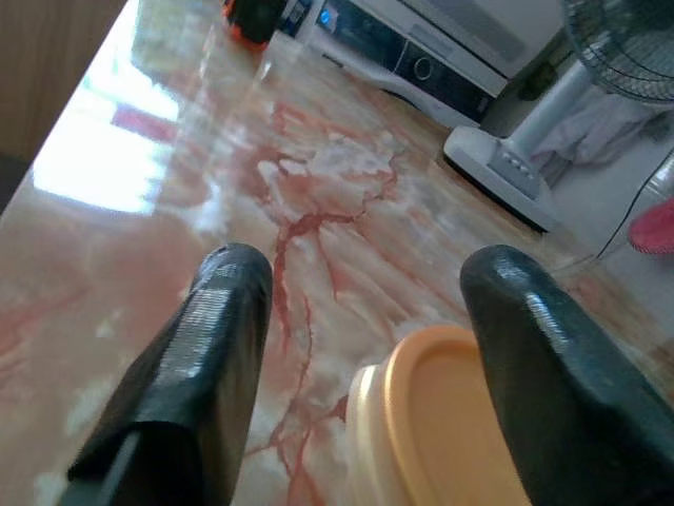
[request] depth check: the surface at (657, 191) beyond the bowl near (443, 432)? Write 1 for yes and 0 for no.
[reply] 1
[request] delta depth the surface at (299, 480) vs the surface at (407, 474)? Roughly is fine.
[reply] ~43 mm.
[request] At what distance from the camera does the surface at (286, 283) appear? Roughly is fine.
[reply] ~256 mm.
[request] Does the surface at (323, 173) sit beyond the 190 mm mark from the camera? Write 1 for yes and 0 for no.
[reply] 1
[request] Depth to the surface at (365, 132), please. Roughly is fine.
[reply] ~573 mm.
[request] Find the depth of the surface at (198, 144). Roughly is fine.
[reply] ~313 mm.
